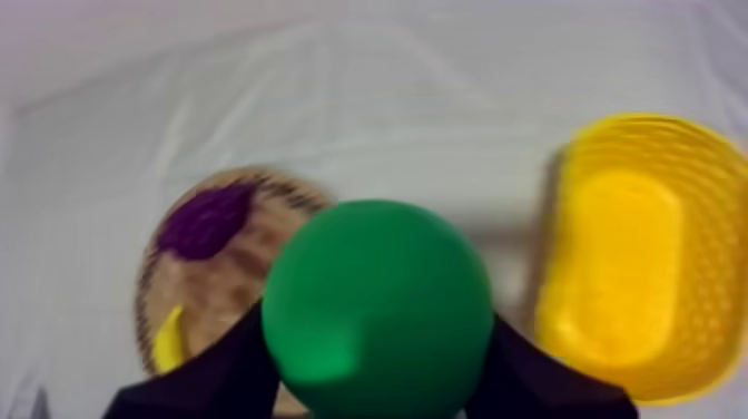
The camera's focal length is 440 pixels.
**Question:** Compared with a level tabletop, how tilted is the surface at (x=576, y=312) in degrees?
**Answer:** 1

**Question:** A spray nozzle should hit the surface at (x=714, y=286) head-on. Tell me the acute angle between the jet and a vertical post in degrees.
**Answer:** 76

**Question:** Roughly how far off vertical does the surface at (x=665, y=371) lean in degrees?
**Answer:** 7

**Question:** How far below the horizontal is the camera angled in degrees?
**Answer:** 71

